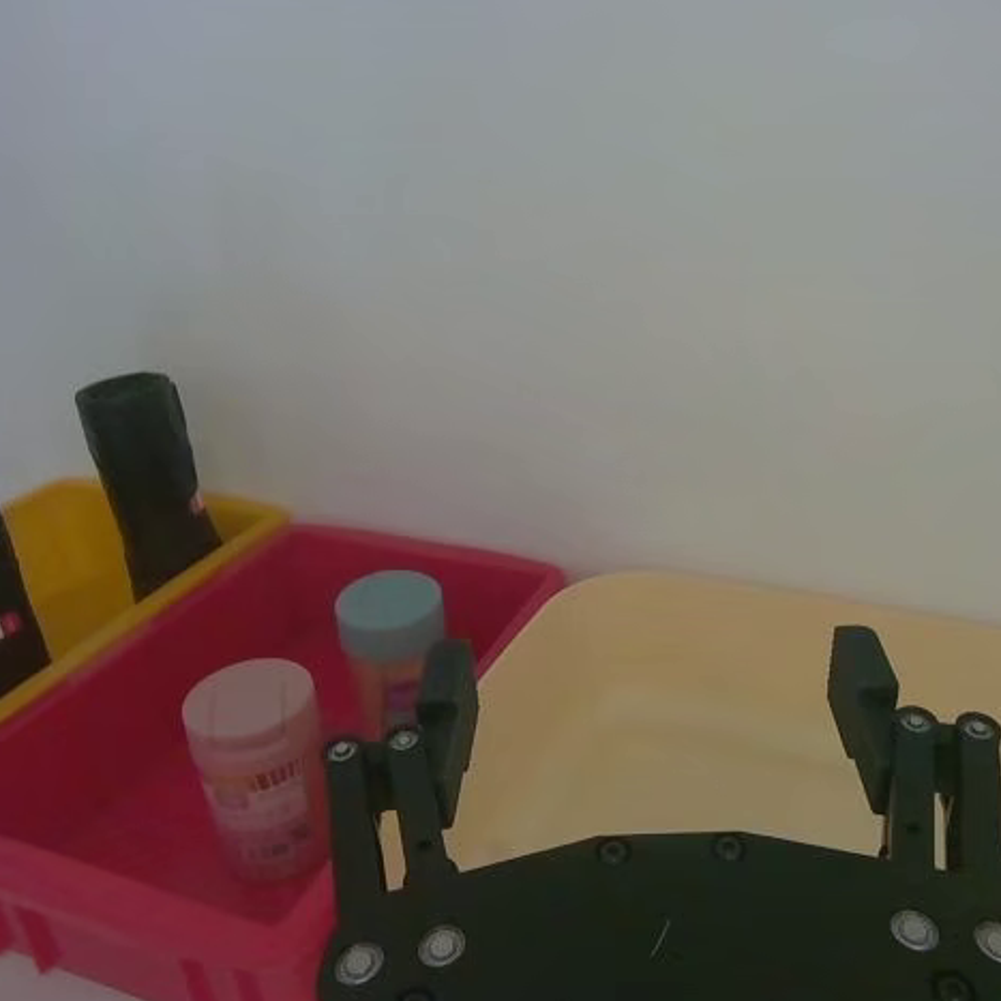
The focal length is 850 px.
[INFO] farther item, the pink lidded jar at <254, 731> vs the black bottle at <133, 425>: The black bottle
